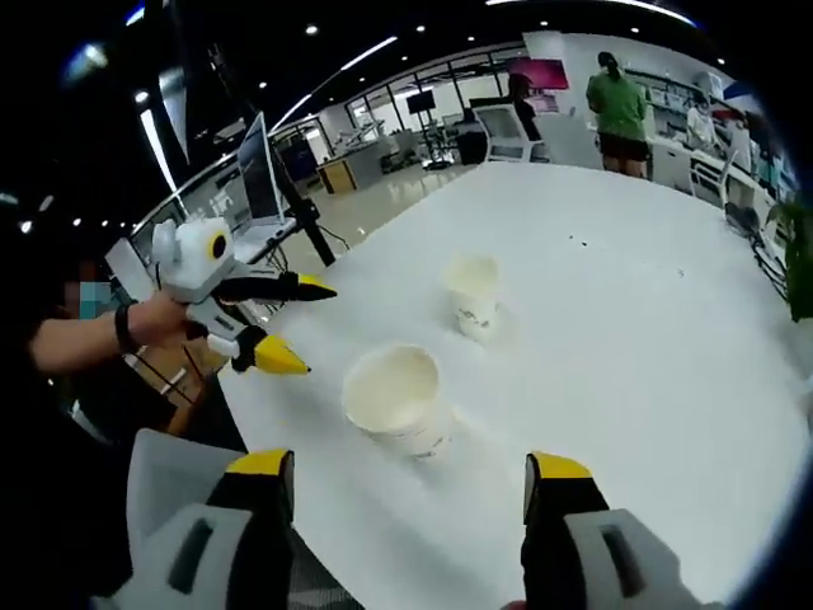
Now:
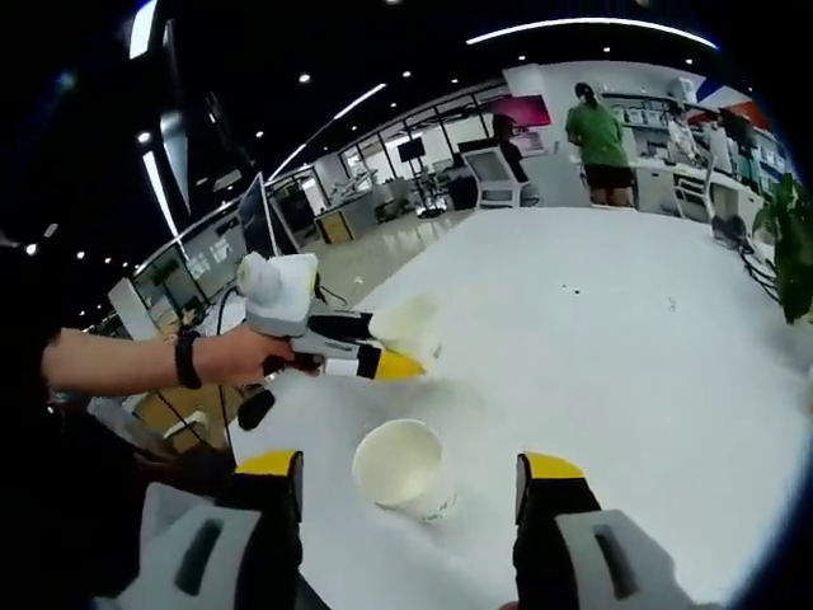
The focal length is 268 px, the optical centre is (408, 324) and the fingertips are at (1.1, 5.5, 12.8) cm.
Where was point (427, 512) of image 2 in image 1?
[420, 448]
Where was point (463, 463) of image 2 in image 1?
[460, 403]
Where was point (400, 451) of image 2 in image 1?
[394, 376]
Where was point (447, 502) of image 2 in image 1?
[443, 438]
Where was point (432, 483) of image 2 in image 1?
[427, 413]
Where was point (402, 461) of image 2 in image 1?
[395, 387]
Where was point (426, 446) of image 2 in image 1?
[422, 372]
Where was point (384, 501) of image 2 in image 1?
[372, 428]
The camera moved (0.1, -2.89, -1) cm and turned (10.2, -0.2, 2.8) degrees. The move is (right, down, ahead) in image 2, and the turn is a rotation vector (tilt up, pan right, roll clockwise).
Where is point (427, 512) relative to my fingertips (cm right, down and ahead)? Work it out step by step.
Same point in image 1: (420, 448)
Lens distortion: too large to triangulate
Estimated depth ≈ 18.9 cm
Right of the camera ≈ 1.6 cm
Down from the camera ≈ 16.2 cm
From the fingertips = (right, down, depth) − fingertips = (1.6, 16.2, 18.9) − (1.1, 5.5, 12.8) = (0.5, 10.7, 6.1) cm
Is that point where the fingertips would close? no
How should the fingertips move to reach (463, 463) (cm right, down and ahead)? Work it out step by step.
Same point in image 1: (460, 403)
Lens distortion: too large to triangulate
Estimated depth ≈ 26.8 cm
Right of the camera ≈ 6.1 cm
Down from the camera ≈ 15.6 cm
From the fingertips = (right, down, depth) − fingertips = (6.1, 15.6, 26.8) − (1.1, 5.5, 12.8) = (5.0, 10.1, 14.0) cm
Is that point where the fingertips would close? no
